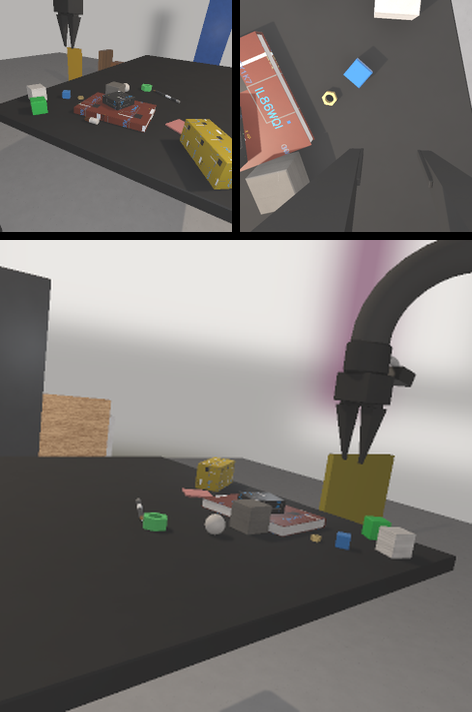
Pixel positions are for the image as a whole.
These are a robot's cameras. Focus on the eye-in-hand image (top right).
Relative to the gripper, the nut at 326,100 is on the left.
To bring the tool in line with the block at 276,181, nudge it left.
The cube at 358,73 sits 14.2 cm from the gripper's fingertips.
